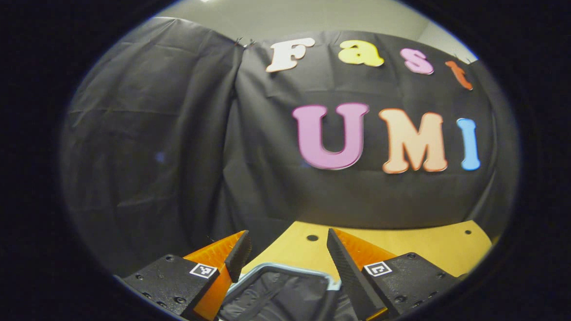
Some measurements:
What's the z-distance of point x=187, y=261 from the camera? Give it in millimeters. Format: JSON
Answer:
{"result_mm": 60}
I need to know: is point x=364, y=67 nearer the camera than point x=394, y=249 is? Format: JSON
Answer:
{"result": false}
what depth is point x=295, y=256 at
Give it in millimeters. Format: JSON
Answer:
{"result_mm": 468}
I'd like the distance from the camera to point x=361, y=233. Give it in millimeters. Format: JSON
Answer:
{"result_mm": 564}
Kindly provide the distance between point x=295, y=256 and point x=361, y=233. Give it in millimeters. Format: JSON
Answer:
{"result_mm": 323}
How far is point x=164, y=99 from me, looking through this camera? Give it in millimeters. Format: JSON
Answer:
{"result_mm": 474}
